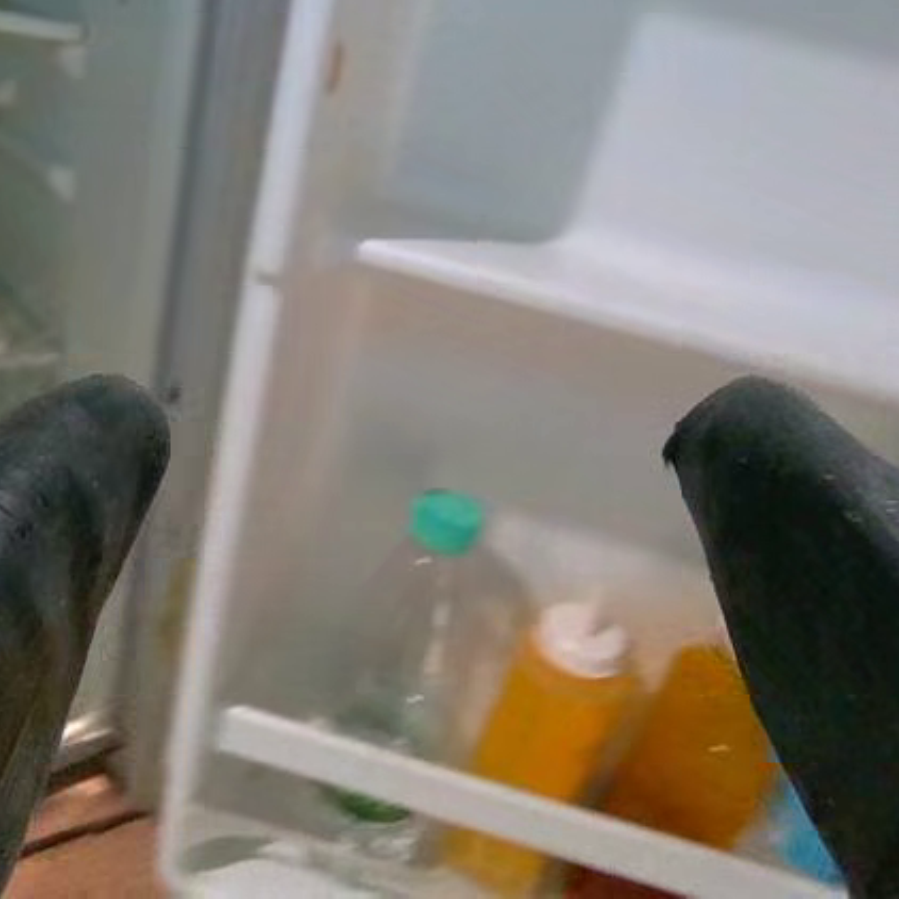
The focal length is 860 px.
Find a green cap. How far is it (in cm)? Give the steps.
Position in the image: (448, 516)
Endpoints: (412, 518), (482, 526)
Apparent span = √((482 − 412)² + (526 − 518)²) = 70 px
Real span ≈ 2.8 cm
Depth = focal length × real span / apparent span = 860 × 2.8 / 70 = 34.4 cm
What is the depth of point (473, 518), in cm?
34.3
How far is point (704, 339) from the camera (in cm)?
26.4
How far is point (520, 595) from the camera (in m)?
0.389
